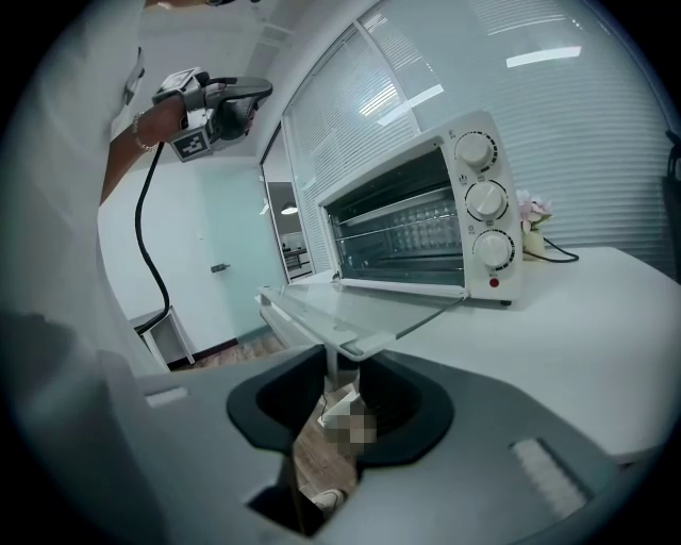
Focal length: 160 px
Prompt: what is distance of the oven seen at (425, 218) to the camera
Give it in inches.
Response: About 14.3 inches.

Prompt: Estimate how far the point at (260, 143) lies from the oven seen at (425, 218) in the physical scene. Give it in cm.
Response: About 255.9 centimeters.

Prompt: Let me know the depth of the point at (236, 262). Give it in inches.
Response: About 72.5 inches.

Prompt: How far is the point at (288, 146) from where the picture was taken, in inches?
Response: About 51.1 inches.

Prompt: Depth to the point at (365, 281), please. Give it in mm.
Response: About 389 millimeters.

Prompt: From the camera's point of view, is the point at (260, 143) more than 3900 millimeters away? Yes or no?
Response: No.

